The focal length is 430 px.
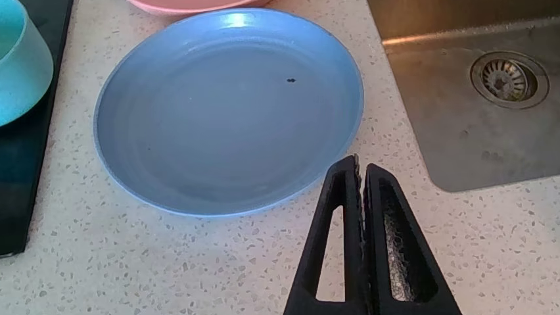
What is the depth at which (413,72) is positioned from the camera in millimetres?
664

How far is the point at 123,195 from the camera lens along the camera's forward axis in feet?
1.06

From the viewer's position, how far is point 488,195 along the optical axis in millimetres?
292

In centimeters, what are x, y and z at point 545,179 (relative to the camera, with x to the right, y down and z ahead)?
(19.5, 1.6, 29.5)

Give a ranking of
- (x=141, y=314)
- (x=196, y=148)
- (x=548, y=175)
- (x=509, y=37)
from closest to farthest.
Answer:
(x=141, y=314)
(x=196, y=148)
(x=548, y=175)
(x=509, y=37)

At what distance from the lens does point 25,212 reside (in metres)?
0.32

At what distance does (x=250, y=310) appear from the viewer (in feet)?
0.87

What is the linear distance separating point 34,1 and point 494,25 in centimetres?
64.7

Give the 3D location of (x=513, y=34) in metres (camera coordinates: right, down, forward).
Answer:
(0.389, -0.205, 0.695)

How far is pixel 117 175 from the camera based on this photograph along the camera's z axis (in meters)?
0.30

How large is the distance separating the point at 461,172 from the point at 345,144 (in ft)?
1.08

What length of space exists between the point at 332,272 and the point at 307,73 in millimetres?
173

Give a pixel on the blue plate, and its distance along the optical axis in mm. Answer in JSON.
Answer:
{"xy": [225, 107], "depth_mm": 356}

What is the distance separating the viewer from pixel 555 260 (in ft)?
0.86

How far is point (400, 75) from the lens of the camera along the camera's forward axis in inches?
26.01

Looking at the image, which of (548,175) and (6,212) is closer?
(6,212)

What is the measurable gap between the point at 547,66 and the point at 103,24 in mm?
629
